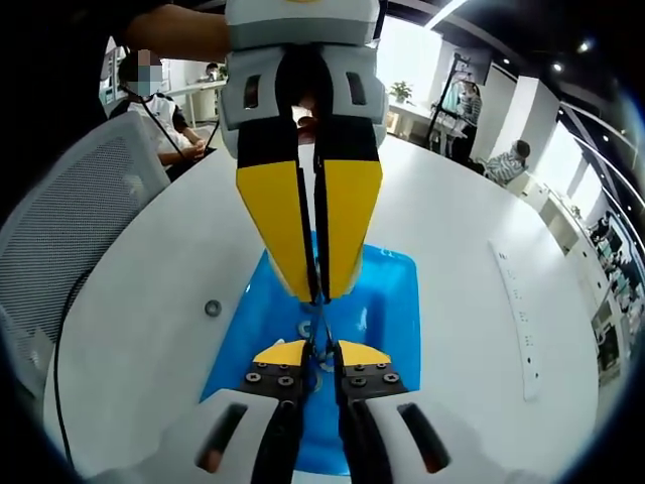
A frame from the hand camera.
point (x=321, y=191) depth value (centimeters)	7.0
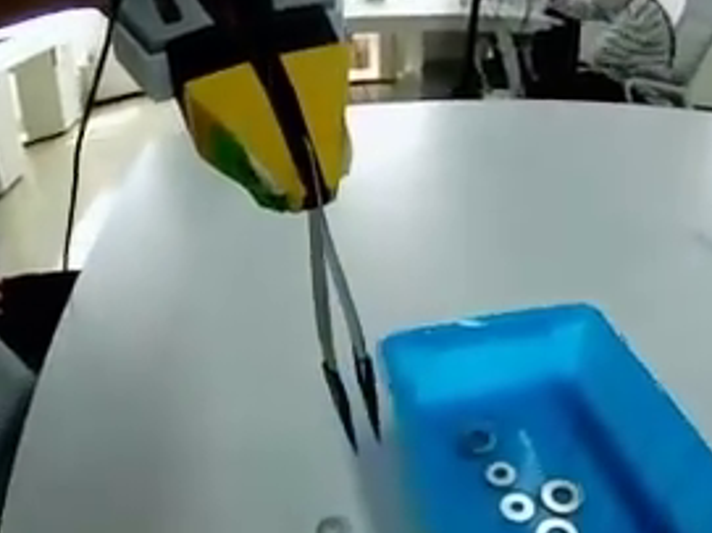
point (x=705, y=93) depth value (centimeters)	337.0
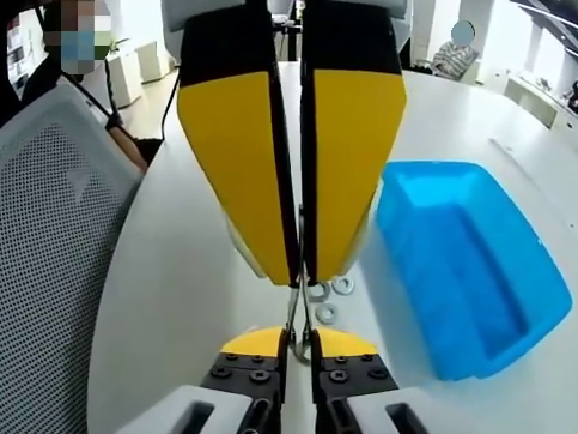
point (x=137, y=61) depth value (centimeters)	252.2
